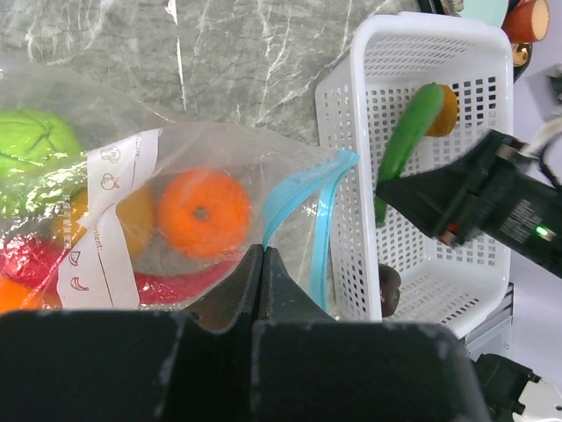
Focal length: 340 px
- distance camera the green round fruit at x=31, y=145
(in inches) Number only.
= 8.8
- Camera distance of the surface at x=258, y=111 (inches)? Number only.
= 13.8
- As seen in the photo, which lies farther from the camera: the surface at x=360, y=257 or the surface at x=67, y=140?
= surface at x=360, y=257
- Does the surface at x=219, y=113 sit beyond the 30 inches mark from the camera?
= No.
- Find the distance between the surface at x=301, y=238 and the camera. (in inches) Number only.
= 15.6
